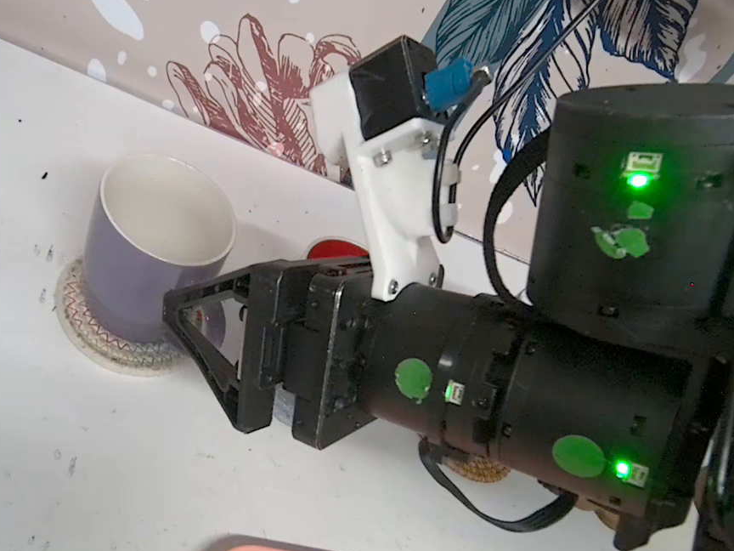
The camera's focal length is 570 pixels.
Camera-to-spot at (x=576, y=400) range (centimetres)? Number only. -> 19.9
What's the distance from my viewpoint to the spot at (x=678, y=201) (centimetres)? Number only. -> 17.2
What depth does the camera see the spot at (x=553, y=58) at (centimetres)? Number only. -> 63.9
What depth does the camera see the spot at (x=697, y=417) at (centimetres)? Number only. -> 19.1
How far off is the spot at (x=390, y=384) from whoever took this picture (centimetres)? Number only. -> 22.8
